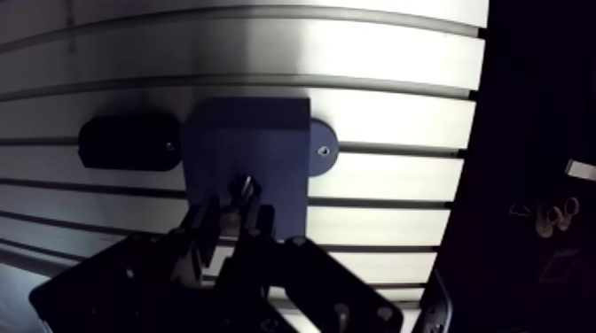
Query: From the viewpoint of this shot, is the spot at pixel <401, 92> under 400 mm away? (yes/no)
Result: yes
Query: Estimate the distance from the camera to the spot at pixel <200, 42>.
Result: It's 225 mm away.
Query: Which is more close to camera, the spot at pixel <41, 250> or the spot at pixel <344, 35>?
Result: The spot at pixel <344, 35>, I think.
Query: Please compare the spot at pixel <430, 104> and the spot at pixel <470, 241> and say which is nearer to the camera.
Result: Closer: the spot at pixel <430, 104>
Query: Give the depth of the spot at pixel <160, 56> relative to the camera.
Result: The spot at pixel <160, 56> sits about 230 mm away.
